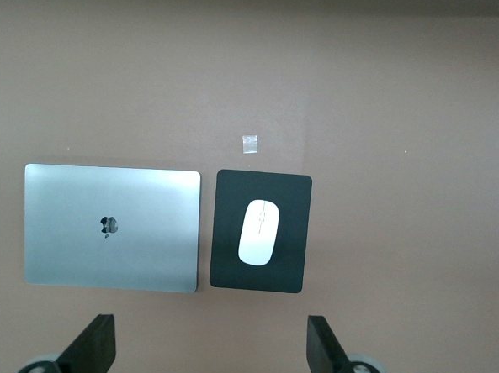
[request] How far ahead of the fingertips, along the gripper's axis, is the silver laptop? (in cm) Roughly is fine. Answer in a sentence.
[reply] That'd be 40 centimeters.
[request] Need the left-right offset of the silver laptop wrt the fingertips. (in cm) Roughly is fine. Tell me briefly.
[reply] Around 21 centimeters to the left.
[request] Which way, and how far, should the hand shift sideways to be centered on the mouse? (in cm) Roughly is fine. Tell me briefly.
[reply] Something like 6 centimeters to the right.
[request] Say the depth of the mouse. (in cm) Roughly is fine. Tell me briefly.
[reply] Estimated at 56 centimeters.
